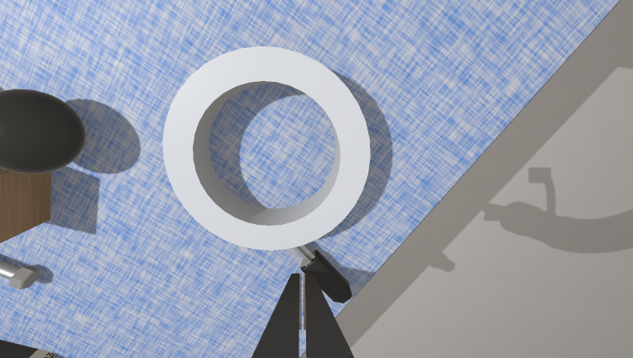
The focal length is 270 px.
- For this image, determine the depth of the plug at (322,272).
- approximately 6.8 inches
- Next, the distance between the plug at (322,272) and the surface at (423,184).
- approximately 3.3 inches
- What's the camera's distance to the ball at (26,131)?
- approximately 4.6 inches
